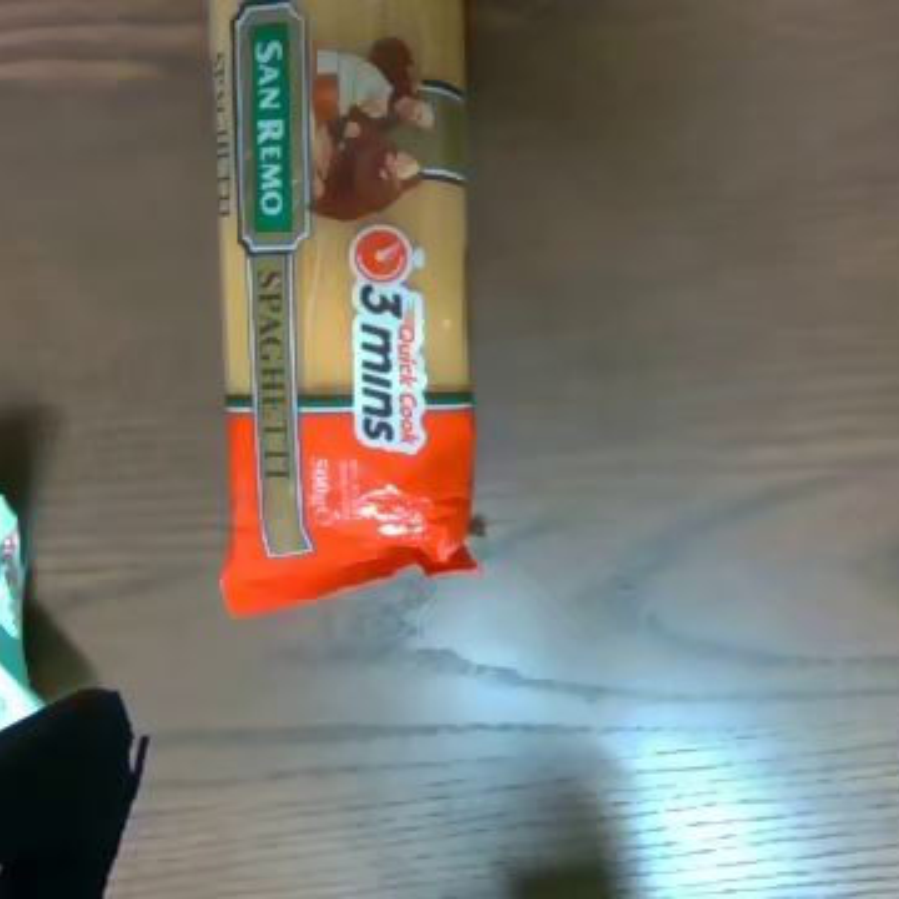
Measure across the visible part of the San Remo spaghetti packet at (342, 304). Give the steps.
True size ≈ 8.1 cm
Edges: (224, 307), (464, 302)
Size in pixels = sqrt((464 - 224)^2 + (307 - 302)^2) = 240 px
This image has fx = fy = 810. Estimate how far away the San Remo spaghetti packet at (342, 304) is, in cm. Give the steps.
Depth = focal length * true size / size in pixels = 810 * 8.1 / 240 = 27.3 cm
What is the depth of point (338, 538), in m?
0.273
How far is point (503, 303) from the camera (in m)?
0.300
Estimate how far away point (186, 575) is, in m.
0.308
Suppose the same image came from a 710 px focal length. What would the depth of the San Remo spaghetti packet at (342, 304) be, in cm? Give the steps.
Depth = focal length * true size / size in pixels = 710 * 8.1 / 240 = 24.0 cm
